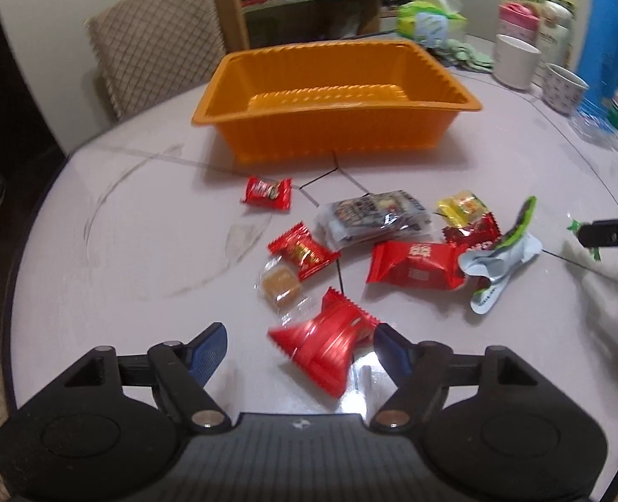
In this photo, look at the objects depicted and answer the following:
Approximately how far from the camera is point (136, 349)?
20.3 centimetres

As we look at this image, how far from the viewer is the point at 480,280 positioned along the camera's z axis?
19.9 centimetres

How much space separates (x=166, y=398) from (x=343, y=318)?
4.39 inches

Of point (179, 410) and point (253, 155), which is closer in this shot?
point (179, 410)

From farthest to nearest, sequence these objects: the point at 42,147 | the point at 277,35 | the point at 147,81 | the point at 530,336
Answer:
the point at 42,147
the point at 277,35
the point at 147,81
the point at 530,336

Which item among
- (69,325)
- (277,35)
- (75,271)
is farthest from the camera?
(277,35)

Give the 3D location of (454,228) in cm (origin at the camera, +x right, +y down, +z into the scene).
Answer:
(11.4, -1.8, 22.8)

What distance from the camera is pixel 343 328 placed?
6.36 inches

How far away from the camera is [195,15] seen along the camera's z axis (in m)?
0.785

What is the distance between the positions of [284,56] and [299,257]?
12.54 inches

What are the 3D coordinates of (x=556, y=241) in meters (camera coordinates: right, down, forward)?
(0.236, -0.009, 0.231)

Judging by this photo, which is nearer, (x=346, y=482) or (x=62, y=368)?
(x=346, y=482)

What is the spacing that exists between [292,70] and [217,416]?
0.441 metres

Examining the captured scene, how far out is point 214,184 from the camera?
303 millimetres

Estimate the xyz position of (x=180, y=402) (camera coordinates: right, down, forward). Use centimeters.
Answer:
(-3.0, 3.6, 6.4)

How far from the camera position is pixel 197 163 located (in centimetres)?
32.8

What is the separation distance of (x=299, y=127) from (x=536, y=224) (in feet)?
0.816

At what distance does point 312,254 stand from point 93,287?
0.203m

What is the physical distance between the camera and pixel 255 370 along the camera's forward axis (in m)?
0.192

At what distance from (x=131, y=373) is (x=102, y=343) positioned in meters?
0.168

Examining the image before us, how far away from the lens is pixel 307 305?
0.218 metres

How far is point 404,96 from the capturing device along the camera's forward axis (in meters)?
0.388

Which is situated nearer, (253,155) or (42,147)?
(253,155)
